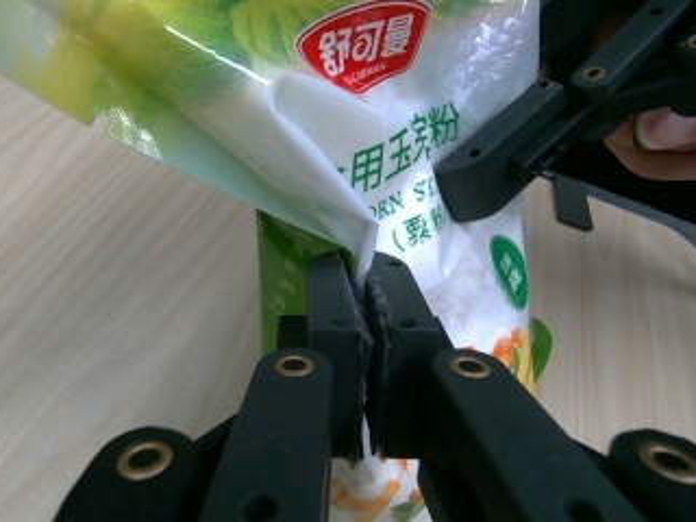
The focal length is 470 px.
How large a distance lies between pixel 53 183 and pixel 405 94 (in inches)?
6.88

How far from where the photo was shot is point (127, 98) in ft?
0.280

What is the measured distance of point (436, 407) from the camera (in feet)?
0.233

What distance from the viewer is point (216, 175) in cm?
9.0

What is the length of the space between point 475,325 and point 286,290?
0.048 m

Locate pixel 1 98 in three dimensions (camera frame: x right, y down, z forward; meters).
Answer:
(-0.184, -0.086, 0.235)

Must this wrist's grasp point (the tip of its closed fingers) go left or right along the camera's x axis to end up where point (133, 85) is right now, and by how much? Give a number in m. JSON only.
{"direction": "left", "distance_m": 0.042}

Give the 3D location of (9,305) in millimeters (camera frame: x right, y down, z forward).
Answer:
(-127, 17, 167)

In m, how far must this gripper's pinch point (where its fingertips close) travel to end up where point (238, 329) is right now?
0.087

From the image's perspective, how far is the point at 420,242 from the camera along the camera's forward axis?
0.365 ft

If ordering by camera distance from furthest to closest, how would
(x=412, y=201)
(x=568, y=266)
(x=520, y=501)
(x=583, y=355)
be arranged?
(x=568, y=266) > (x=583, y=355) > (x=412, y=201) > (x=520, y=501)

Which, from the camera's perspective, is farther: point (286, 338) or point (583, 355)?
point (583, 355)

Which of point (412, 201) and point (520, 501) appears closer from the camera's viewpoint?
point (520, 501)

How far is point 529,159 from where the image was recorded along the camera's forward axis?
0.420 ft

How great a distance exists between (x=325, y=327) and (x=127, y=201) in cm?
17.4

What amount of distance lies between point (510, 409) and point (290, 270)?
0.225 feet

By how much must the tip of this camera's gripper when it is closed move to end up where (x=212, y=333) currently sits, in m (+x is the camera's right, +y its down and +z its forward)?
(-0.054, 0.021, 0.068)

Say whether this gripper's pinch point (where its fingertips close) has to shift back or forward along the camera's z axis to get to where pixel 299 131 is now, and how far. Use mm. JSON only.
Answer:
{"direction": "back", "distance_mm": 27}

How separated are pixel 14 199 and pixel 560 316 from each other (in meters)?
0.259

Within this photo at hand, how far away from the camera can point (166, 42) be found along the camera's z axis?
0.092m

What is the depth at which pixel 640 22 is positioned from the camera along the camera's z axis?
13.5cm

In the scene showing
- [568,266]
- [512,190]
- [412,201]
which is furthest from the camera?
[568,266]

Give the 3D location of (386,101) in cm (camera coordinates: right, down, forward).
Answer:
(0.9, -4.0, 12.0)

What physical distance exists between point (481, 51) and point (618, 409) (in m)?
0.164

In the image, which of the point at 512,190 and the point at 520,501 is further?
the point at 512,190

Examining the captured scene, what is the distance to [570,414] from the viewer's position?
20.1 centimetres

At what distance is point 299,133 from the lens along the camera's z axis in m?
0.087
